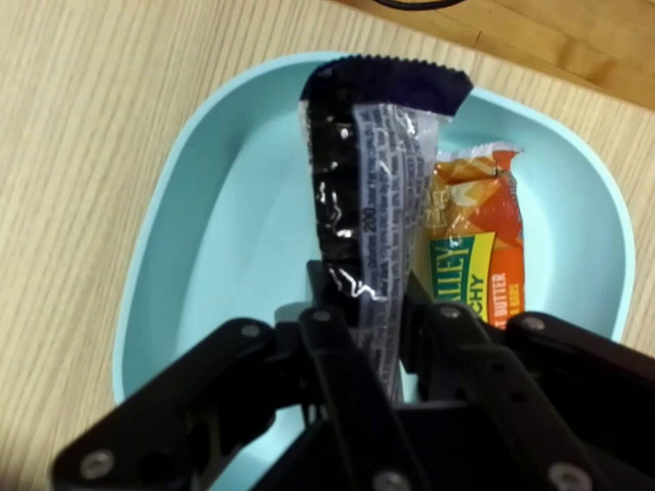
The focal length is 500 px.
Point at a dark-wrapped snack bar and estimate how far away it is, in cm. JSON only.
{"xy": [380, 183], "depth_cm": 14.2}
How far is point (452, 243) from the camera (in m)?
0.192
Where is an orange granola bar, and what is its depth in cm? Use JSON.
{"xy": [475, 239], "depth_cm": 19.1}
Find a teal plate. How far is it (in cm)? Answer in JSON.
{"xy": [241, 217], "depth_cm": 21.9}
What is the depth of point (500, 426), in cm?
8.3
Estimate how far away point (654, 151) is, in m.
0.221
